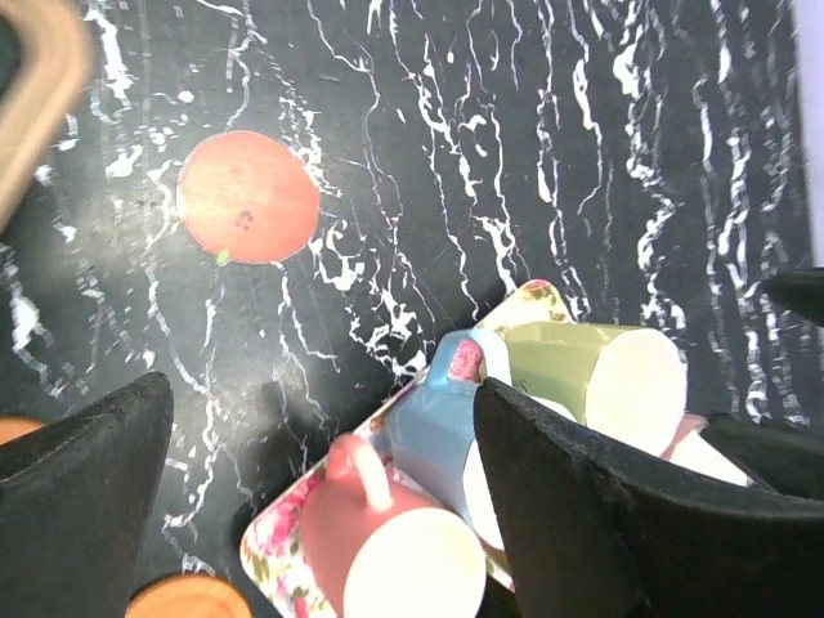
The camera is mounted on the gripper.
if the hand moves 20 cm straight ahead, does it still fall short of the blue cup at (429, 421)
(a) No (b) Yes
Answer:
a
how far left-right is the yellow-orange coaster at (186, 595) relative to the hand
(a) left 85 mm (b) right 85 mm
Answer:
a
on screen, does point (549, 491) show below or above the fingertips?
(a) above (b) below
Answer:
b
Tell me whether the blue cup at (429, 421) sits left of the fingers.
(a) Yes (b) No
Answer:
b
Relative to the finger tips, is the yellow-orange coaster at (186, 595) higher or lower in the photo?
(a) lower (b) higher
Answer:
a
